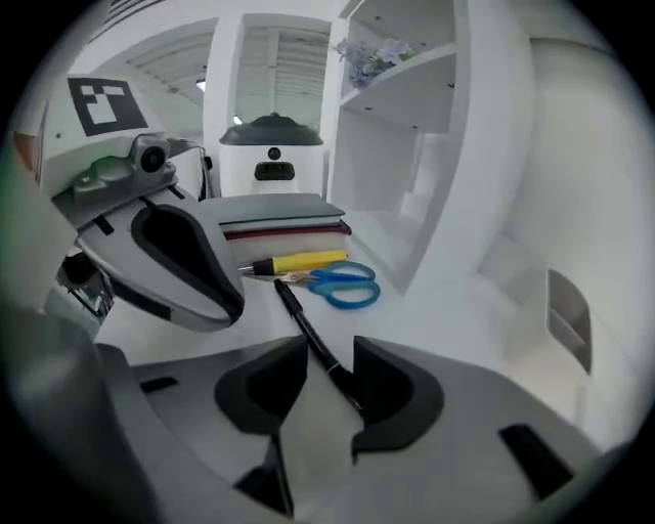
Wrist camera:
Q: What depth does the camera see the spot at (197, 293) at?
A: Roughly 6.8cm from the viewpoint.
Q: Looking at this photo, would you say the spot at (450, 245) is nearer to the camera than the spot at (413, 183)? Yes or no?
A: Yes.
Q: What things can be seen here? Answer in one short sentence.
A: There are scissors, a black pen, a yellow-handled tool, a stack of books or folders, a white device with a dark top, flowers on a shelf, and robot grippers.
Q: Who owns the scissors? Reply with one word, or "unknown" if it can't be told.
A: Unknown
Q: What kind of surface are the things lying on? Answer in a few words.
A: A white desk or tabletop.
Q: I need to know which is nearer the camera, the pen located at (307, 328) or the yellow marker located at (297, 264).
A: The pen is closer.
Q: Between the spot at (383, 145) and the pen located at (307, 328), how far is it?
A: I get 40.1cm.
